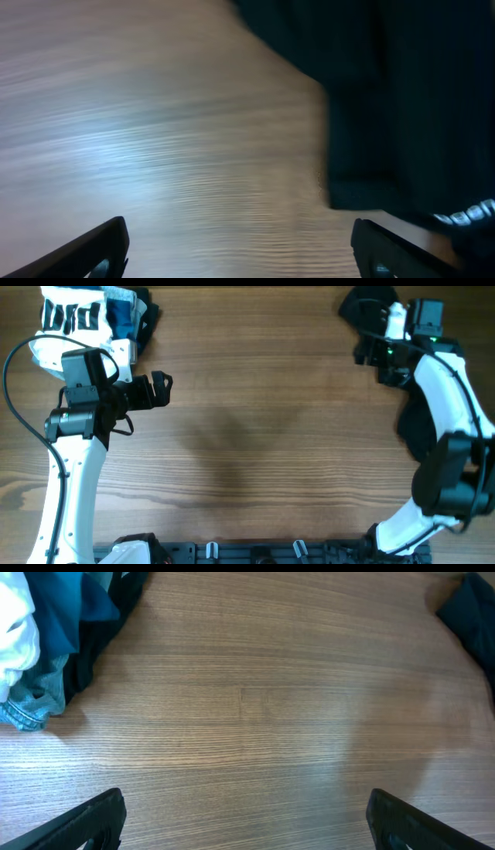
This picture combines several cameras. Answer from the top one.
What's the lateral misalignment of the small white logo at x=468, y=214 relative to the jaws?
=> Right 0.117m.
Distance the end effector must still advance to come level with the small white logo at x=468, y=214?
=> 0.031m.
